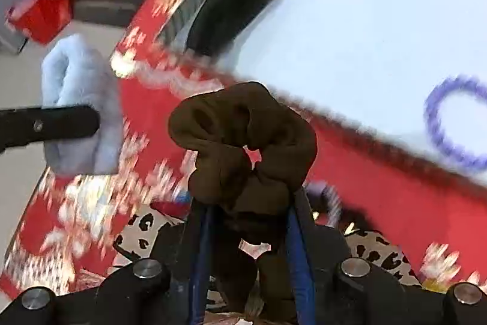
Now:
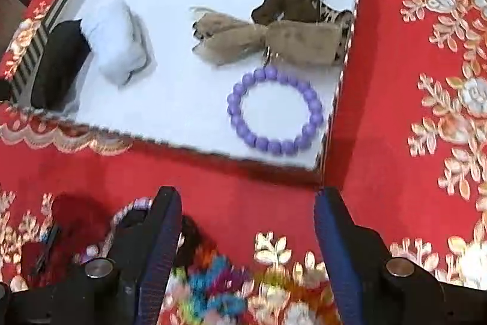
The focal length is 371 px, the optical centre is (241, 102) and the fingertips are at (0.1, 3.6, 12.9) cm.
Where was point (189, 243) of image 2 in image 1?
[359, 233]
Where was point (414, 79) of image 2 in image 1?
out of view
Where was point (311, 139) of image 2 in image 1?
out of view
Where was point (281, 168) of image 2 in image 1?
[468, 181]
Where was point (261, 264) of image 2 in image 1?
[428, 275]
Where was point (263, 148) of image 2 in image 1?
[458, 158]
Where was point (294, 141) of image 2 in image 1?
out of view
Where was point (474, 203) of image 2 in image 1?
out of view
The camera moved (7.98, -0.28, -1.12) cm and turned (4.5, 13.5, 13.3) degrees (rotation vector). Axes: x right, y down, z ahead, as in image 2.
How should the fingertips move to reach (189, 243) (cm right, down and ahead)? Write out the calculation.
Match in image 1: (359, 233)
Lens distortion: too large to triangulate
Depth ≈ 22.3 cm
Right of the camera ≈ -3.3 cm
Down from the camera ≈ 8.9 cm
Offset = (right, down, depth) - fingertips = (-3.3, 8.9, 22.3) - (0.1, 3.6, 12.9) = (-3.4, 5.3, 9.4) cm
Between the fingers? no
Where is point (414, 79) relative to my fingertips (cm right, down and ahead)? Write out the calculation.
Match in image 1: out of view, so can't triangulate
Depth ≈ 24.1 cm
Right of the camera ≈ 12.2 cm
Down from the camera ≈ -1.6 cm
Offset = (right, down, depth) - fingertips = (12.2, -1.6, 24.1) - (0.1, 3.6, 12.9) = (12.1, -5.2, 11.2) cm
Between the fingers? no
